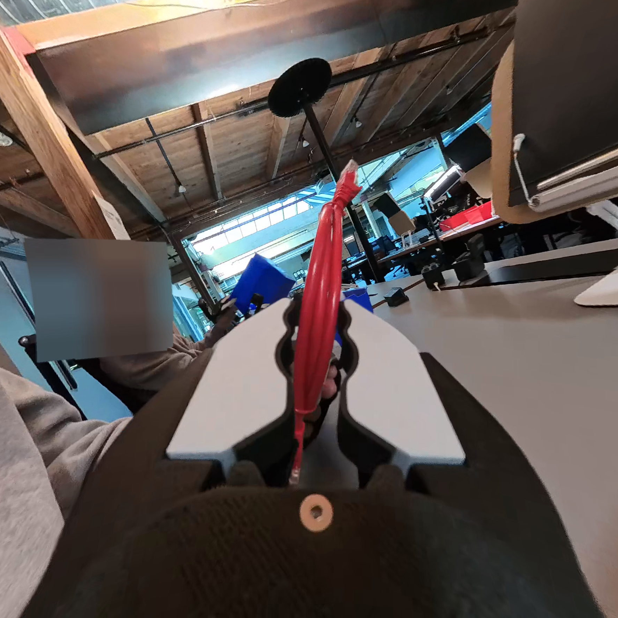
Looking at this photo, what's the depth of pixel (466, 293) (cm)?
Somewhere near 59 cm.

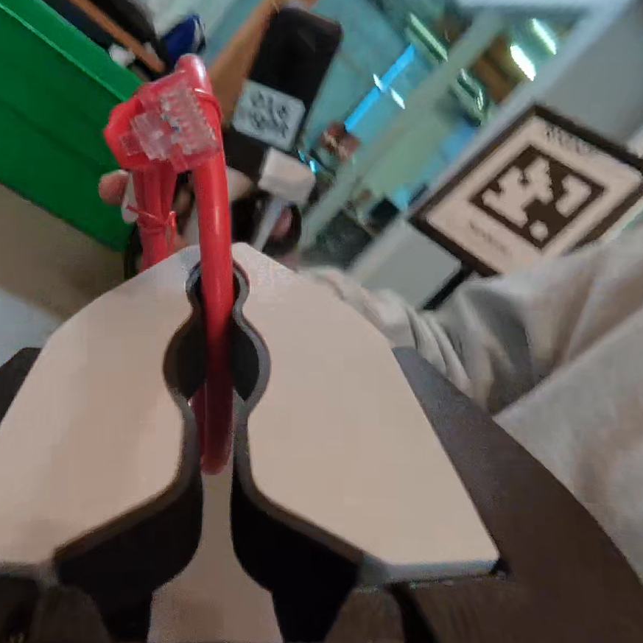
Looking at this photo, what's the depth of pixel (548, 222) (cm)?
Somewhere near 101 cm.

